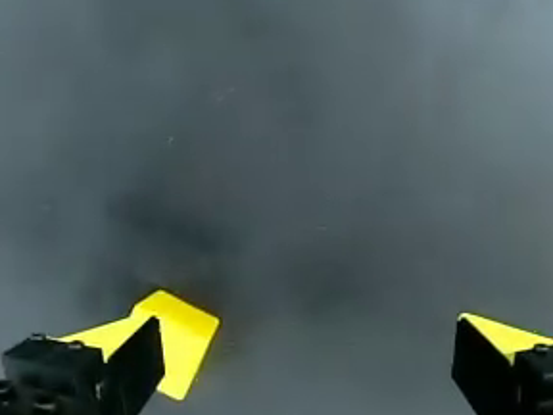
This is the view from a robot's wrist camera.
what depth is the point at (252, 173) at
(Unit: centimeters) Maybe 17.0 cm.
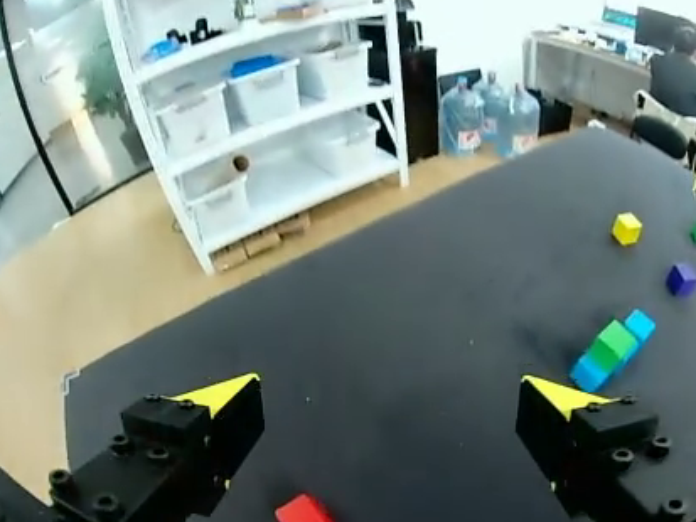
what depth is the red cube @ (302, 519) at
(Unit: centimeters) Maybe 21.1 cm.
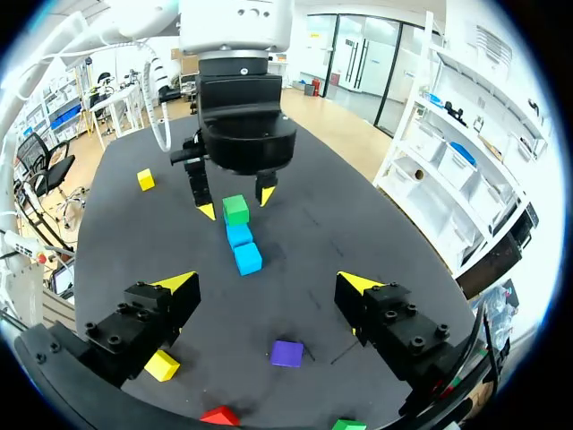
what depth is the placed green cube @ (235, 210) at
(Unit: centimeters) Maybe 25.2 cm.
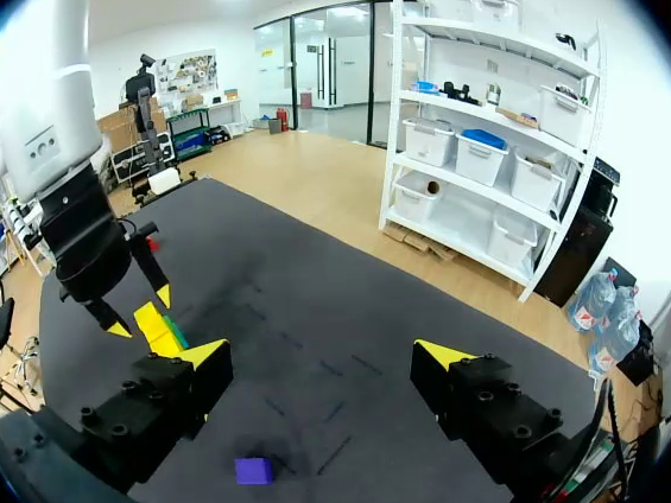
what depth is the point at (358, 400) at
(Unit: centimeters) Maybe 25.7 cm.
